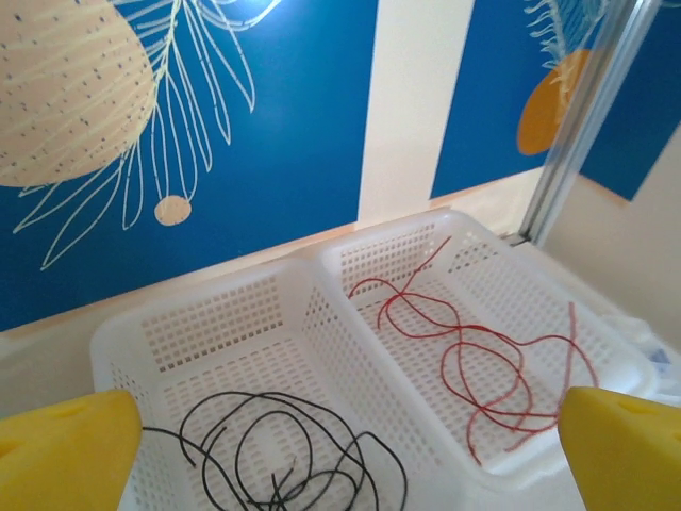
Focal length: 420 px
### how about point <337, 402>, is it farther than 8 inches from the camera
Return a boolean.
True

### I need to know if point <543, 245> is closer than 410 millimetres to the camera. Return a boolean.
False

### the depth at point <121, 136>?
About 35.6 centimetres

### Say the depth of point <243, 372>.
About 52.3 centimetres

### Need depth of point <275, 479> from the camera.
About 42.7 centimetres

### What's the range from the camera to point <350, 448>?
About 45.7 centimetres

